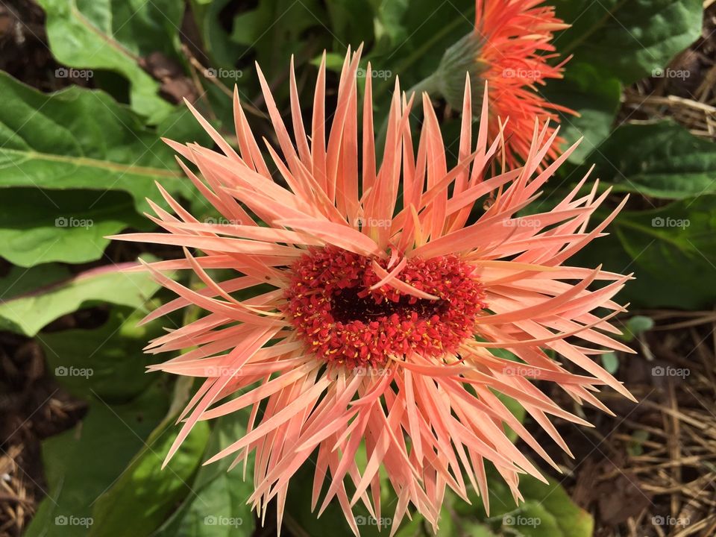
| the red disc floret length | 0.042 metres |
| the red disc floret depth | 0.158 metres |
